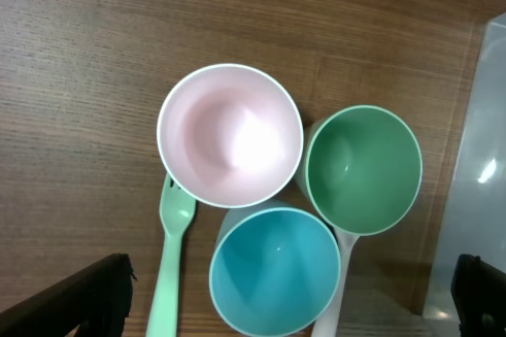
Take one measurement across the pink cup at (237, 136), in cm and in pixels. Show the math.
Actual size ≈ 7.6 cm
Edges: (157, 136), (302, 136)
Apparent size = 302 − 157 = 145 px
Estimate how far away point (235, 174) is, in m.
0.251
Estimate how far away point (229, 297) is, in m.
0.198
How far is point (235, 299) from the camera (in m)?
0.203
